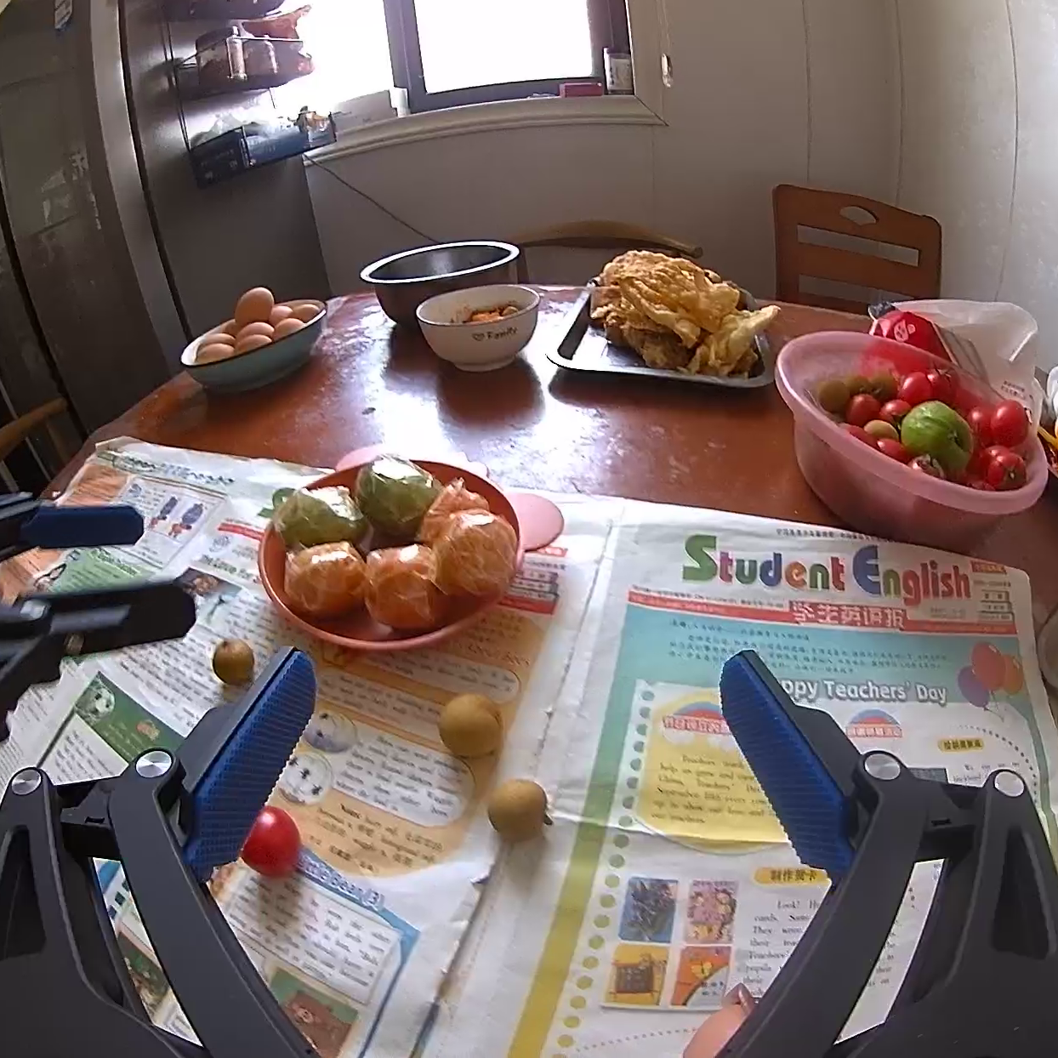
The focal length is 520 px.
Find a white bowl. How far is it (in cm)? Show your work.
Location: (482, 345)
Opposite edges: (424, 335), (536, 322)
Apparent span = sqrt((536 - 424)^2 + (335 - 322)^2) = 113 px
True span: about 10.0 cm
Distance from the camera = focal length * true span / apparent span = 520 * 10.0 / 113 = 46.0 cm
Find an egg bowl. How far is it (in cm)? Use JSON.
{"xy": [251, 368], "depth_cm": 48.3}
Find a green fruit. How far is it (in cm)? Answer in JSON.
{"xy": [936, 429], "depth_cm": 21.7}
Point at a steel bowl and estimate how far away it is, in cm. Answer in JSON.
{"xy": [402, 284], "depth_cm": 50.8}
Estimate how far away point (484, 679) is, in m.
0.23
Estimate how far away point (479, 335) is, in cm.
42.6
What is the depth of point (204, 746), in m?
0.07
